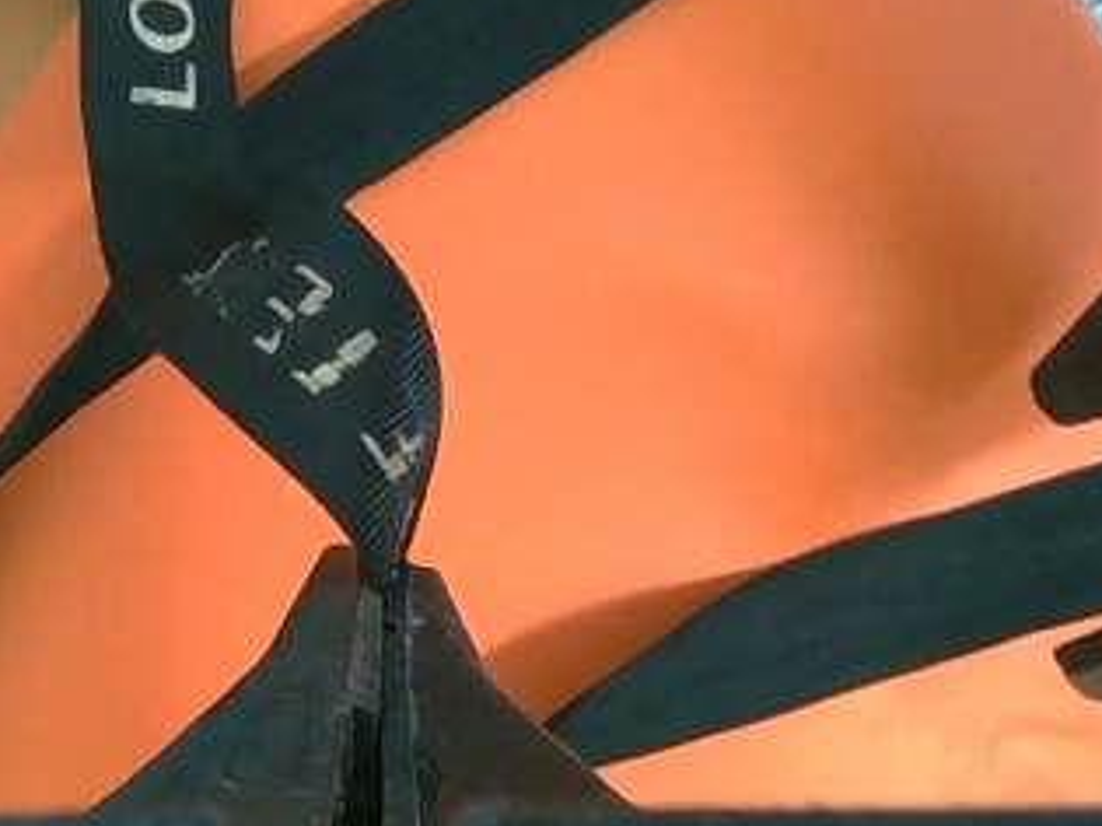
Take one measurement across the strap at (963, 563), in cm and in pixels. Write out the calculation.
True span ≈ 2.4 cm
Edges: (947, 511), (990, 644)
Span in pixels = √((990 - 947)² + (644 - 511)²) = 140 px
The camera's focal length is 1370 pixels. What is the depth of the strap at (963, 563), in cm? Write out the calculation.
Depth = focal length · true span / span in pixels = 1370 · 2.4 / 140 = 23.5 cm
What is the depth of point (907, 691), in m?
0.24
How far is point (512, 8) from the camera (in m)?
0.22
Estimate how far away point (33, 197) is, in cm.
22.6
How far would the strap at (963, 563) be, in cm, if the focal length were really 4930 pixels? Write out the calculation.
Depth = focal length · true span / span in pixels = 4930 · 2.4 / 140 = 84.5 cm
